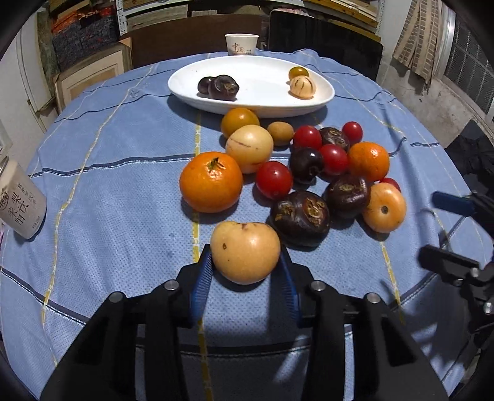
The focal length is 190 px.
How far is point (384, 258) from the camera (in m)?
0.13
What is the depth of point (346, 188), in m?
0.13
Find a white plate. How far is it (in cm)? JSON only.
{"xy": [261, 78], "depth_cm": 29.2}
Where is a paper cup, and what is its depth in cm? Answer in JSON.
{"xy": [239, 43], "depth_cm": 28.6}
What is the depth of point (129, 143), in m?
0.19
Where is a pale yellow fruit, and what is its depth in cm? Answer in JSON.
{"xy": [246, 251], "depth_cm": 9.4}
